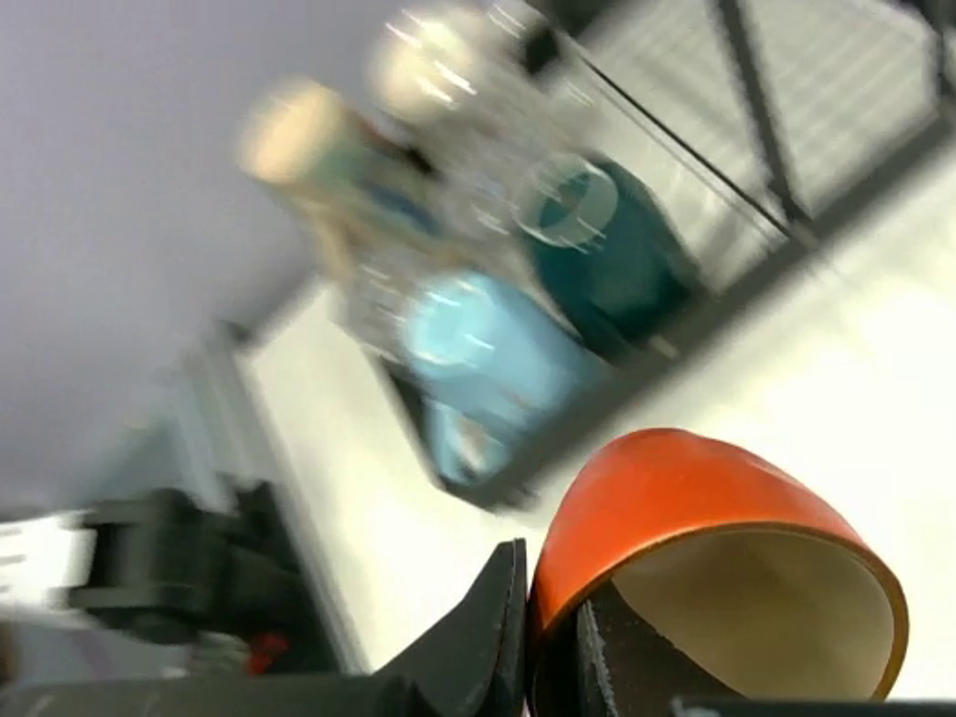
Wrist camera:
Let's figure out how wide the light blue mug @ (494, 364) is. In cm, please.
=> 9.1 cm wide.
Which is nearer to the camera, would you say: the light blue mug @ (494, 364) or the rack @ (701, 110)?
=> The light blue mug is nearer.
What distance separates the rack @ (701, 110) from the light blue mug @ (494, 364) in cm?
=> They're about 26.0 cm apart.
